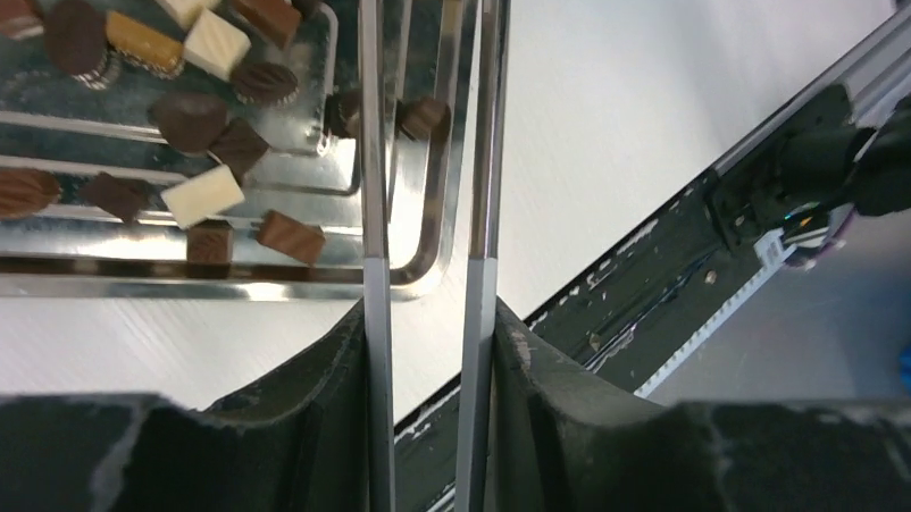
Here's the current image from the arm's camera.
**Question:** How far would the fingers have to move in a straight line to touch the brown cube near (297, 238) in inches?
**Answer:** 6.0

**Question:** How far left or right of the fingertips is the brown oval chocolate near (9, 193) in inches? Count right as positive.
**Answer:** -7.7

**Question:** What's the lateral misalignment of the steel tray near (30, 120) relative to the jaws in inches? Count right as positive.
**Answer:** -7.8

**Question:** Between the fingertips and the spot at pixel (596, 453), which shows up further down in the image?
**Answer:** the spot at pixel (596, 453)

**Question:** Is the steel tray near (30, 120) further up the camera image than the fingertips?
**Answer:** yes

